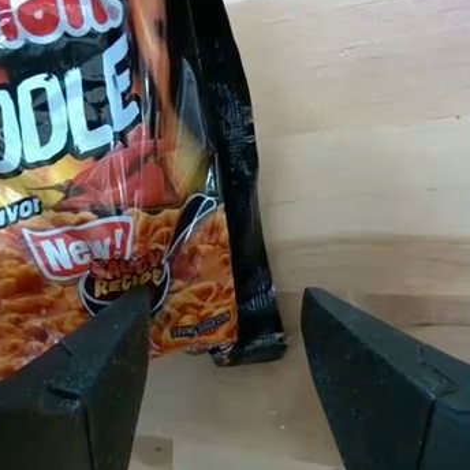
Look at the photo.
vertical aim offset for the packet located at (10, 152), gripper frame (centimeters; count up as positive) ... 4.0
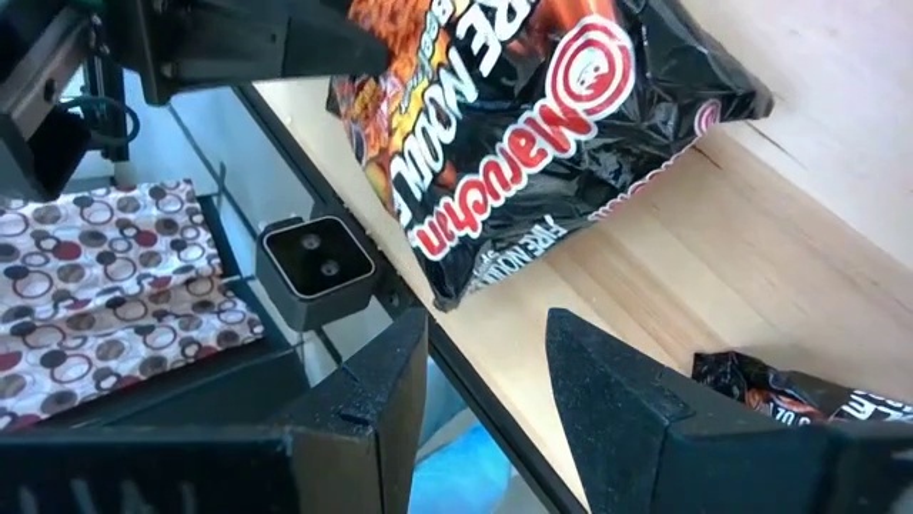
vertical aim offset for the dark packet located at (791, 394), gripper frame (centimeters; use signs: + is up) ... -1.6
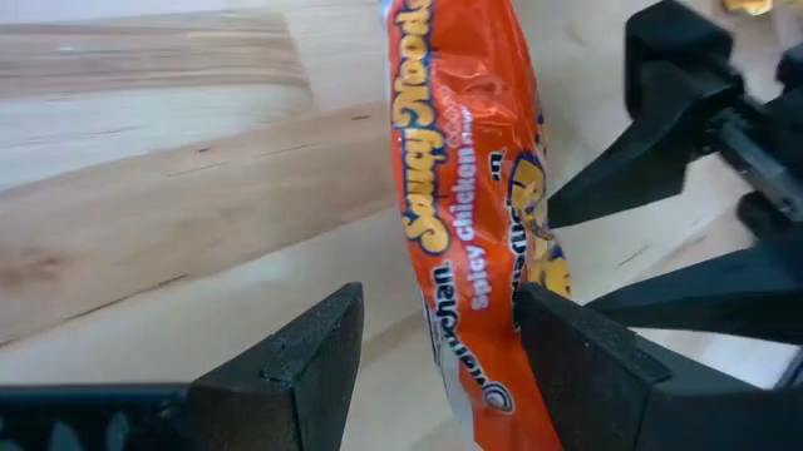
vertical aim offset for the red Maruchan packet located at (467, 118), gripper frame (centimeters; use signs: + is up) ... 4.6
